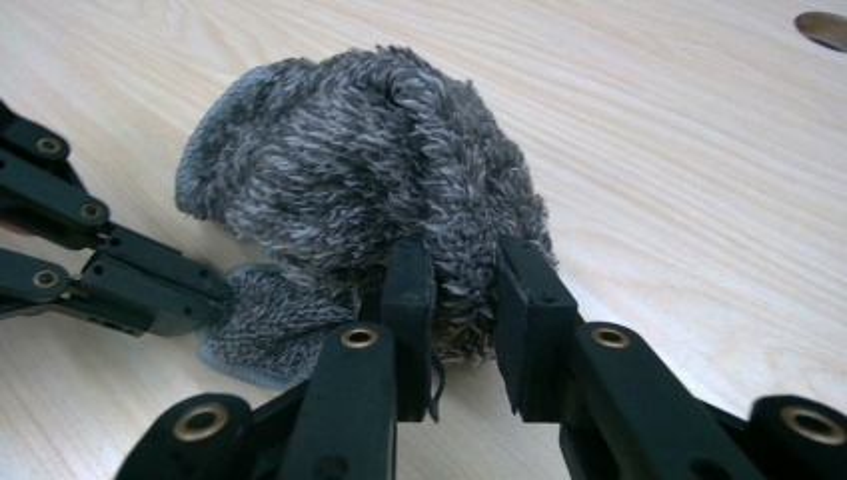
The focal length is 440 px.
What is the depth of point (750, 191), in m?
0.205
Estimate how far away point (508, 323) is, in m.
0.085
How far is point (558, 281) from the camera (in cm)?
8.1
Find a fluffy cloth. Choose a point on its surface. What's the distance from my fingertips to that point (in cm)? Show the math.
Where the fingertips would meet: at (457, 265), depth ≈ 11.2 cm
Fluffy cloth: at (350, 155), depth ≈ 10.1 cm
Ahead = object depth - fingertip depth = 10.1 - 11.2 = -1.1 cm
Right of the fingertips ≈ -2.6 cm
Down from the fingertips ≈ -2.6 cm
Distance = √(ahead² + right² + down²) = √((-1.1)² + (-2.6)² + (-2.6)²) = 3.8 cm
